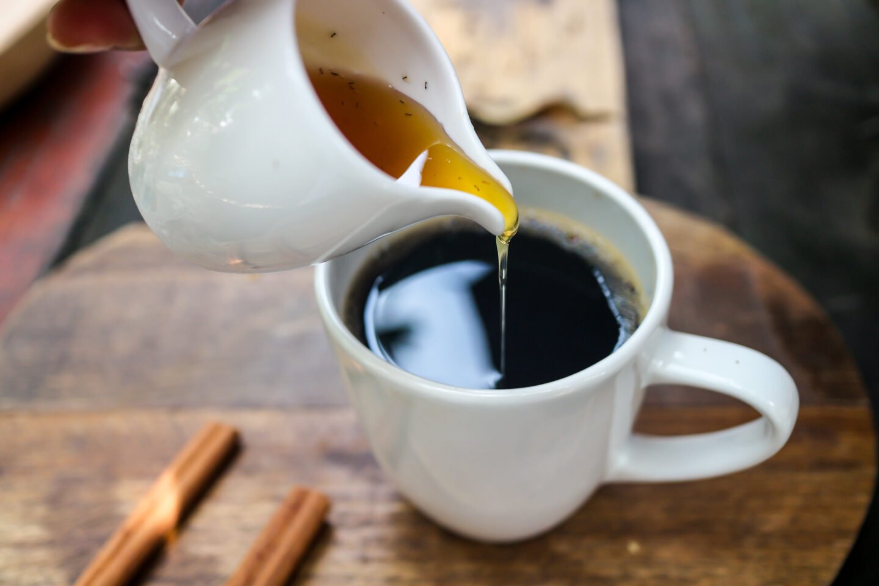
Edge to edge, the mug handle @ (x=721, y=444) spans 39 mm.
The estimated width of the white ceramic mug @ (x=569, y=415) is 88 mm.
The width across the mug rim @ (x=547, y=387) works out to 78 mm.
Measured in 3D, the distance from the mug rim @ (x=547, y=387) to the white ceramic mug @ (x=569, y=415) is 12 mm.
